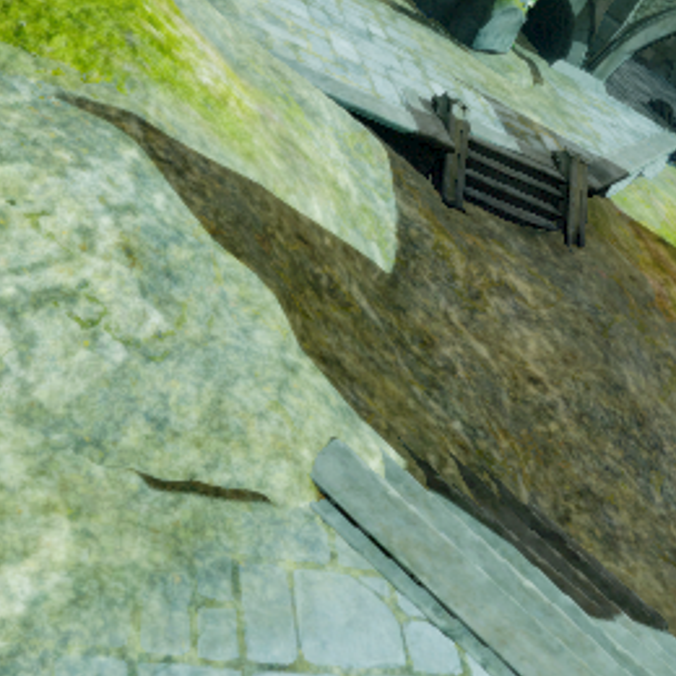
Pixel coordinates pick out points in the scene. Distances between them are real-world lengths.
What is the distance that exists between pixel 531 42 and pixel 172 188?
20583mm

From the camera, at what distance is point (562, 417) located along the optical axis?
1159 cm

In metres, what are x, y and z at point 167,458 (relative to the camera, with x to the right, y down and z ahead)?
(-1.24, 0.91, 6.28)

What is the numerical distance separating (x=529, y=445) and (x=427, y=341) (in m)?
1.90

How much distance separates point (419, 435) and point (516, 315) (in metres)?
5.10

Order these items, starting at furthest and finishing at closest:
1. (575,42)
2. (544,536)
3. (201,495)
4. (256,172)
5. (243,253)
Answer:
(575,42) > (256,172) > (544,536) > (243,253) > (201,495)

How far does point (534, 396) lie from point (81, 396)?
282 inches

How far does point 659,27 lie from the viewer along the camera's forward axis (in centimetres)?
2428

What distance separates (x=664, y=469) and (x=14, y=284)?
9.75 meters

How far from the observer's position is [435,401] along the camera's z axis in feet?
32.4

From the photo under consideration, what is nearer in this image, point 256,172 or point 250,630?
point 250,630

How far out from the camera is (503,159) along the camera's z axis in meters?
16.1

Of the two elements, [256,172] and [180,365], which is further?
[256,172]

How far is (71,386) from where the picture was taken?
6.25 meters

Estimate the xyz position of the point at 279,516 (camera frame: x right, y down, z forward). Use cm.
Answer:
(-43, 138, 642)

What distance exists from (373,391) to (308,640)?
3392 mm

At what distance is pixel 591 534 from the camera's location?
388 inches

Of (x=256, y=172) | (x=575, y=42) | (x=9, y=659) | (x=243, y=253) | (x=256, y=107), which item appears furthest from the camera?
(x=575, y=42)

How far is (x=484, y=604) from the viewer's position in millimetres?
6628

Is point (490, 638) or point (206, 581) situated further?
point (490, 638)

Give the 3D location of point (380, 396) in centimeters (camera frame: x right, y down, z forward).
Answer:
(48, 63, 873)

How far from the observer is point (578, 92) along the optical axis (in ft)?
77.6

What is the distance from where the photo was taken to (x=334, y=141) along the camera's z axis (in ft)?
41.8
